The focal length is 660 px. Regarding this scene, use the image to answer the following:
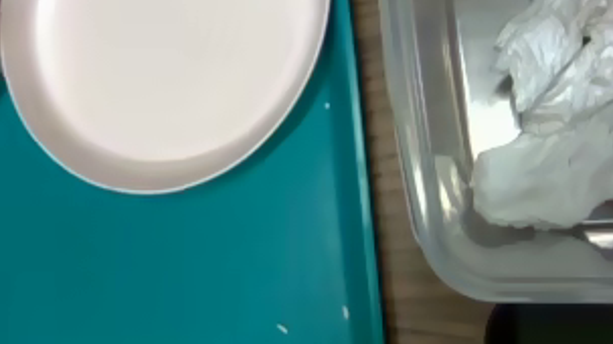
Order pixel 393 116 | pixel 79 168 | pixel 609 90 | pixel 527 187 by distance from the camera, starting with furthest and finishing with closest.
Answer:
pixel 79 168 > pixel 393 116 > pixel 527 187 > pixel 609 90

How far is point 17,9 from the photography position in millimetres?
346

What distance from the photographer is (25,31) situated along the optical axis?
348 mm

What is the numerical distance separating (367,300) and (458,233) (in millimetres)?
50

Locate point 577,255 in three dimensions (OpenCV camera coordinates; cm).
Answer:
(10.5, 3.4, 28.6)

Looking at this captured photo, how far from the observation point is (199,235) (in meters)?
0.33

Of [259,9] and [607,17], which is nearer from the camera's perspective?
[607,17]

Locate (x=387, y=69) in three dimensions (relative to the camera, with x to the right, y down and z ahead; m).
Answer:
(0.028, -0.038, 0.254)

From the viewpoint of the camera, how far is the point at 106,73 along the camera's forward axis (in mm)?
344

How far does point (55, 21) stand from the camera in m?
0.35

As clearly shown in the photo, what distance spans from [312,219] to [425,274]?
55 millimetres

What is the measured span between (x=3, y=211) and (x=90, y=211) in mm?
63

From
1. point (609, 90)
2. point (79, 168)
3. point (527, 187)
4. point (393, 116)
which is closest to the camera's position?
point (609, 90)

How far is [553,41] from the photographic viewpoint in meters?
0.24

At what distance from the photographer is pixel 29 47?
13.72 inches

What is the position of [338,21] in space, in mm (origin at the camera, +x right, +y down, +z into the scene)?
(13, -69, 309)

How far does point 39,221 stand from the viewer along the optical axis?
0.36m

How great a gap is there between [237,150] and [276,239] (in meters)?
0.05

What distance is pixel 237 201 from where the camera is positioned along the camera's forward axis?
32.6 cm

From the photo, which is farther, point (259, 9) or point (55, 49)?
point (55, 49)

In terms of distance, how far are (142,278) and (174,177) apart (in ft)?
0.19

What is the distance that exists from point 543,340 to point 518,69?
11.6 centimetres
